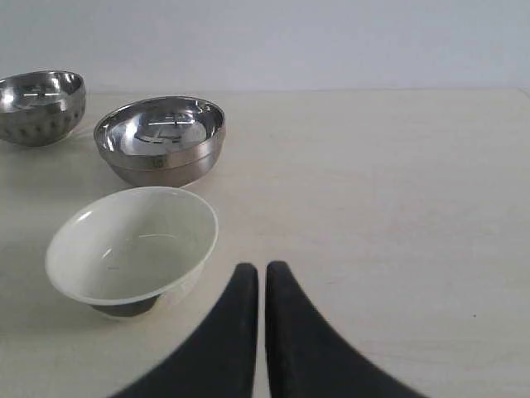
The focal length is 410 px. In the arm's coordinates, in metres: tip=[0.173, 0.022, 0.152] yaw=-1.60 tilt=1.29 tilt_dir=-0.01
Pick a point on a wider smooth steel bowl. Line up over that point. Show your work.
Wider smooth steel bowl: at (161, 138)
Going straight down, the gripper lands: below the picture
Gap right in the picture ≈ -0.128 m
Gap up in the picture ≈ 0.356 m
Picture right, in the arm's axes = (cos(yaw), sin(yaw)) = (cos(-1.60), sin(-1.60)) = (-0.029, -1.000)
Picture up, in the arm's axes = (-sin(yaw), cos(yaw)) = (1.000, -0.029)
Move = gap right * picture right + gap up * picture up = -0.128 * (-0.029, -1.000) + 0.356 * (1.000, -0.029) = (0.360, 0.118) m
Target = tip + move = (0.173, 0.022) + (0.360, 0.118) = (0.533, 0.140) m
Distance to move = sqrt(0.360^2 + 0.118^2) = 0.379 m
Lined up before moving (within 0.02 m)? 0.379 >= 0.02, so no
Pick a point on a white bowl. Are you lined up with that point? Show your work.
White bowl: at (133, 247)
Going straight down, the gripper lands: below the picture
Gap right in the picture ≈ -0.127 m
Gap up in the picture ≈ 0.194 m
Picture right, in the arm's axes = (cos(yaw), sin(yaw)) = (cos(-1.60), sin(-1.60)) = (-0.029, -1.000)
Picture up, in the arm's axes = (-sin(yaw), cos(yaw)) = (1.000, -0.029)
Move = gap right * picture right + gap up * picture up = -0.127 * (-0.029, -1.000) + 0.194 * (1.000, -0.029) = (0.198, 0.121) m
Target = tip + move = (0.173, 0.022) + (0.198, 0.121) = (0.371, 0.143) m
Distance to move = sqrt(0.198^2 + 0.121^2) = 0.232 m
Lined up (within 0.02 m)? 0.232 >= 0.02, so no
